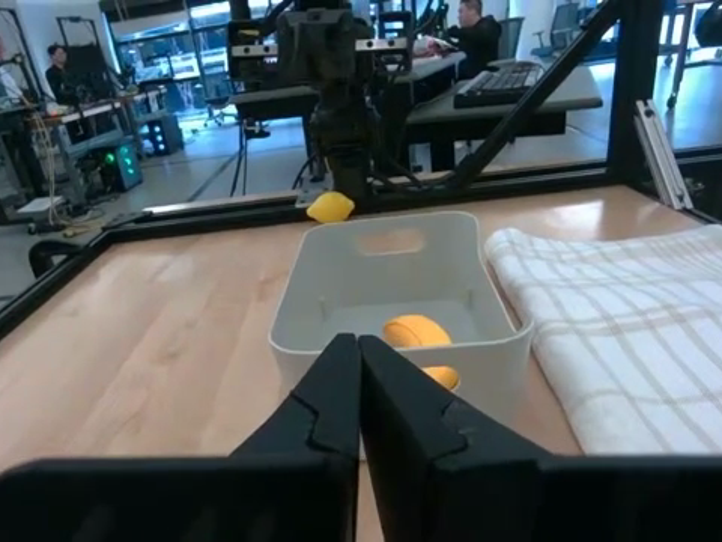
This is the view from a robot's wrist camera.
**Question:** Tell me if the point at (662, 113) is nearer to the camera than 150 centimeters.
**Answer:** yes

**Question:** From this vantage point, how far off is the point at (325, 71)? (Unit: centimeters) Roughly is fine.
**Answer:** 47 centimeters

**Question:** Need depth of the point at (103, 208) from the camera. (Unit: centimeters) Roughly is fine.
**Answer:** 362 centimeters

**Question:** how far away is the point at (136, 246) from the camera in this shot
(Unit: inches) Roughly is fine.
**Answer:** 27 inches

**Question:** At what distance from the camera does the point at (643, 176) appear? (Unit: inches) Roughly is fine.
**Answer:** 26 inches

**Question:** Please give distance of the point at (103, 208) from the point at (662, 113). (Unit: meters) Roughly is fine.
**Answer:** 3.83 meters

